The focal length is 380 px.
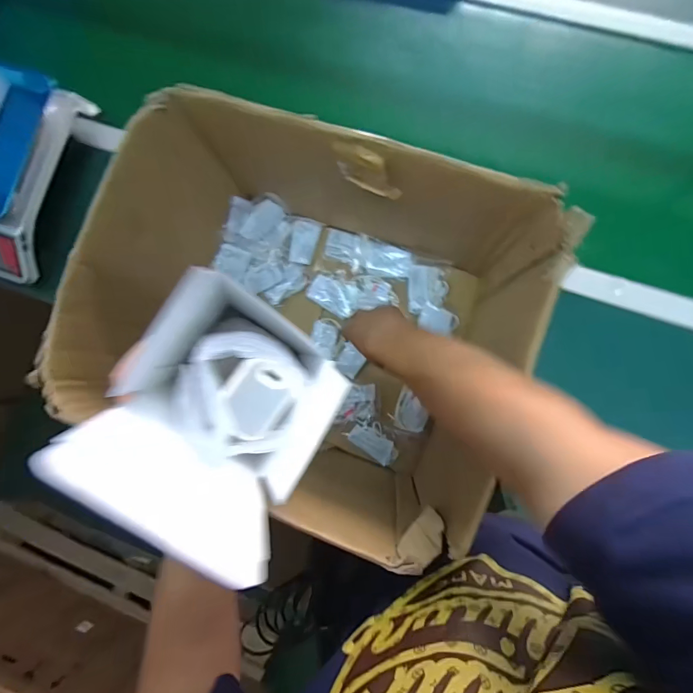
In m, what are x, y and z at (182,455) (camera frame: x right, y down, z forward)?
(-0.064, 0.043, 0.148)

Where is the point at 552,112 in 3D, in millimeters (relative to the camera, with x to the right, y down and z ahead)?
(377, -428, 693)

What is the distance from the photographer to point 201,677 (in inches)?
11.43

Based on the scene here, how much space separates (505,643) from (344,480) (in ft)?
0.90

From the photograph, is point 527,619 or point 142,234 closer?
point 527,619

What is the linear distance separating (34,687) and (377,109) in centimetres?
168.5

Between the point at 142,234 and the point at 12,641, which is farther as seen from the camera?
the point at 12,641

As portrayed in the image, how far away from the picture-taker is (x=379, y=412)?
60.0 cm

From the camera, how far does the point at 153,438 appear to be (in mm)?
143

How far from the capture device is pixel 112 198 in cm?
39.6

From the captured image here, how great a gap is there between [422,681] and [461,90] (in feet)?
2.99

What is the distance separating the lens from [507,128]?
764mm

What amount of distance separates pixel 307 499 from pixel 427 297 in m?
0.35

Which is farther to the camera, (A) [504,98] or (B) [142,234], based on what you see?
(A) [504,98]

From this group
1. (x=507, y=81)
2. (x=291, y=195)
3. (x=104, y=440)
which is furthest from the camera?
(x=507, y=81)

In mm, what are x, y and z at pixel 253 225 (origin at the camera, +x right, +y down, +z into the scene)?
(-151, -196, 616)

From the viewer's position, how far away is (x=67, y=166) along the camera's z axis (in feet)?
2.25

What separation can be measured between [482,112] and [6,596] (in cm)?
196.8

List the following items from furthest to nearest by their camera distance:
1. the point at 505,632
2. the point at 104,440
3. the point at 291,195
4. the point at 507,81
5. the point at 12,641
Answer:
the point at 12,641 > the point at 507,81 > the point at 291,195 > the point at 505,632 > the point at 104,440

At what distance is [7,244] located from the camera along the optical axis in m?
0.65

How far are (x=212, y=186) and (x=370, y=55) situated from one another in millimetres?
464

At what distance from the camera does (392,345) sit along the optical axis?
0.39 meters

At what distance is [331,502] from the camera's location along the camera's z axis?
41.9 cm
